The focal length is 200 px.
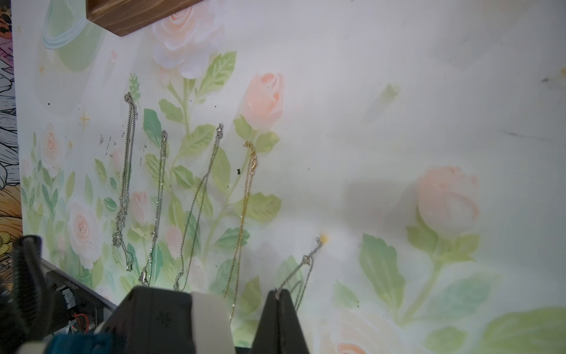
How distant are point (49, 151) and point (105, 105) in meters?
0.215

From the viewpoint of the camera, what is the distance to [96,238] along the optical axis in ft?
1.083

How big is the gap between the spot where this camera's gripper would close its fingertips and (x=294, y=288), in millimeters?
99

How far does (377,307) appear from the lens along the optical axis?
0.155 m

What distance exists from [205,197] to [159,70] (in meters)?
0.159

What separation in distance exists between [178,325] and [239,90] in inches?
7.18

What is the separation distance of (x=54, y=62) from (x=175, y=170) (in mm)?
357

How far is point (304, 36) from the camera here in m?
0.167

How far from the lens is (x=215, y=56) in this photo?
0.206 metres

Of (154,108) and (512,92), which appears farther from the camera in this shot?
(154,108)

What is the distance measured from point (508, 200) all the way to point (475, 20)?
105 millimetres

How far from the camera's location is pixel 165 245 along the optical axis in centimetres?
25.7

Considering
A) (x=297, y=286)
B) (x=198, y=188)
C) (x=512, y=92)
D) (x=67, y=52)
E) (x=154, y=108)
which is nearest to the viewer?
(x=512, y=92)

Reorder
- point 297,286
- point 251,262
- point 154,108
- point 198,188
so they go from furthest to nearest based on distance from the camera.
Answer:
point 154,108 > point 198,188 > point 251,262 > point 297,286

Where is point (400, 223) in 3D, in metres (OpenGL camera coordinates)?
(0.090, -0.026, -0.145)

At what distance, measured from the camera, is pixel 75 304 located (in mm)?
357

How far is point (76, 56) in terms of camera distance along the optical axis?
0.324 meters

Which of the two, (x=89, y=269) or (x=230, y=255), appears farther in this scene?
(x=89, y=269)

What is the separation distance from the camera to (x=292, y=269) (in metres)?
0.184

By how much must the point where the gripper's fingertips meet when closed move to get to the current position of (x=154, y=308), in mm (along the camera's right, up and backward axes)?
(-50, 5, 16)

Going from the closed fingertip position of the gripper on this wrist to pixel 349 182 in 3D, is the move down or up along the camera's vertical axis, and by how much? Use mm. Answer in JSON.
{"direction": "up", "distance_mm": 52}

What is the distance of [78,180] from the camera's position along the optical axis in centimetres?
34.4

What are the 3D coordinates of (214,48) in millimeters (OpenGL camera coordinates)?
(-66, 133, -206)

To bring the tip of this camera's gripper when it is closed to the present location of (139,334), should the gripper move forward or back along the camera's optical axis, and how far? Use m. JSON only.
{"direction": "back", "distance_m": 0.025}

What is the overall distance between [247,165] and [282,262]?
94mm

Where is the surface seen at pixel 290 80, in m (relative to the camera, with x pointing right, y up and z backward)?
(0.011, 0.086, -0.174)

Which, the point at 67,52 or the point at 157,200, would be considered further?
the point at 67,52
